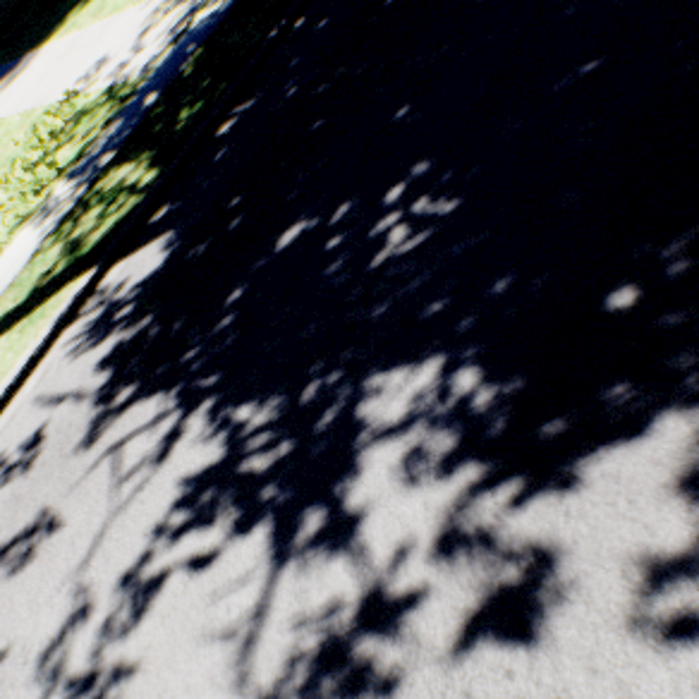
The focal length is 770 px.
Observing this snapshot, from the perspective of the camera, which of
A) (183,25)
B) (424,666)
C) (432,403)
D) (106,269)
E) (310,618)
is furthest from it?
(183,25)

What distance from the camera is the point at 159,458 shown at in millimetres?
6191

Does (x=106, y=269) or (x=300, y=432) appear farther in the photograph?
(x=106, y=269)

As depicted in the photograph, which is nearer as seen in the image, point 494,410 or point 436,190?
point 494,410

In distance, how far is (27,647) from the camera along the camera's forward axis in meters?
5.69

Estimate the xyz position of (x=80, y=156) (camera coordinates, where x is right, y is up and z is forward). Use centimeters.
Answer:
(-423, 301, 1219)

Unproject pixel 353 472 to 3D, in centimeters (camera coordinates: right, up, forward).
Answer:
(2, -80, 488)

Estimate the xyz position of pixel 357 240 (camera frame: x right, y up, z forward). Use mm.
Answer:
(72, 903, 6459)

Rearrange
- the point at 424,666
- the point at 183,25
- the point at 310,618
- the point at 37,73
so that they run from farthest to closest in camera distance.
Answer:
1. the point at 37,73
2. the point at 183,25
3. the point at 310,618
4. the point at 424,666

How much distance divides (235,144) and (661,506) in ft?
23.1

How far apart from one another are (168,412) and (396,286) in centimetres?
227

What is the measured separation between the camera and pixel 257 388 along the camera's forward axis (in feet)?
19.7

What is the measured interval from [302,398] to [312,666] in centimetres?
200

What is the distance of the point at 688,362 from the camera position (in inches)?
157

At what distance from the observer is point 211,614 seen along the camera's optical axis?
483cm

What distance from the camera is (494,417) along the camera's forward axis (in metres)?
4.50

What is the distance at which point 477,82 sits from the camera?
6899 mm

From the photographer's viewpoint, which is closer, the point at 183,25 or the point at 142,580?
the point at 142,580

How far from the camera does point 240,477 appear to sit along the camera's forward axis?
215 inches

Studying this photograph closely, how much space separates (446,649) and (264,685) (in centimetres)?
115

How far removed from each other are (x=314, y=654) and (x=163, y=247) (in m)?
5.57

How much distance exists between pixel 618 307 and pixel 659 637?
1933 millimetres

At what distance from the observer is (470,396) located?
15.4 feet
